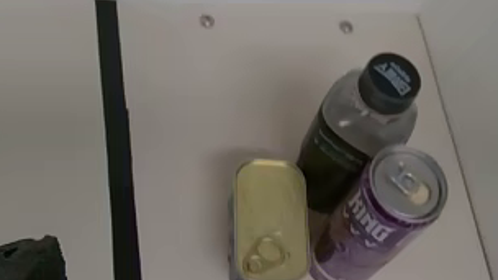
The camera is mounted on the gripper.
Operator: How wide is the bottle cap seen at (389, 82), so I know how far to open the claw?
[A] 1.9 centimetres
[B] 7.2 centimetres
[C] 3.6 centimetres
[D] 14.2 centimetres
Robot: C
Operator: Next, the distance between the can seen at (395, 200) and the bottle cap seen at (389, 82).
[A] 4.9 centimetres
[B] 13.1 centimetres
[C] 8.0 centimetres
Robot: C
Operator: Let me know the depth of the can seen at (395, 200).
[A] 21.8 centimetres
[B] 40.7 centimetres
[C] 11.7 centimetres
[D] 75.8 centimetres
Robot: B
